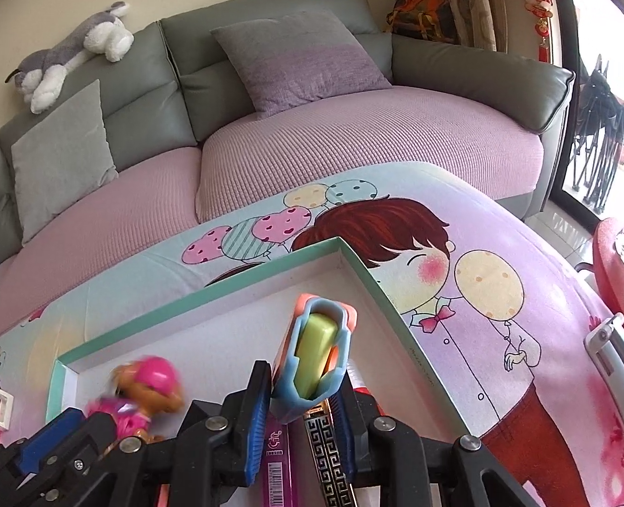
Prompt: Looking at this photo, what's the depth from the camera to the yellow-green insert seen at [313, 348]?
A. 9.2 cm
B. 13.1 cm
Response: A. 9.2 cm

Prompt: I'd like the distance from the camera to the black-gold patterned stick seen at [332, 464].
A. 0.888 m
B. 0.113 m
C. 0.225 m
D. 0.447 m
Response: B. 0.113 m

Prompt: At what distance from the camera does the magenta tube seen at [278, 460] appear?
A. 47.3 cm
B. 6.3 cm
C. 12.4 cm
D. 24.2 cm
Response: C. 12.4 cm

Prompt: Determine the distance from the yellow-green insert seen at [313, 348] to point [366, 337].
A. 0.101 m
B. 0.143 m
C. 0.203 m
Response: A. 0.101 m

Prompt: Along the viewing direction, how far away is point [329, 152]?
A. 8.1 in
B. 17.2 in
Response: B. 17.2 in

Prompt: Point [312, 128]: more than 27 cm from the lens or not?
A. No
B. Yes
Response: B. Yes

